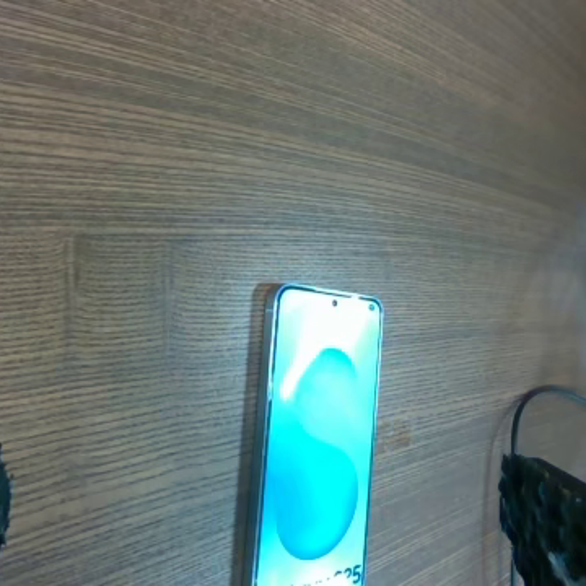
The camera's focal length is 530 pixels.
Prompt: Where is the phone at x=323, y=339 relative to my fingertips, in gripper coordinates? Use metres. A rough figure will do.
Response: Right by 0.03 m / down by 0.05 m / forward by 0.13 m

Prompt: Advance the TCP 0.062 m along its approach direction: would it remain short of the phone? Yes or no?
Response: Yes

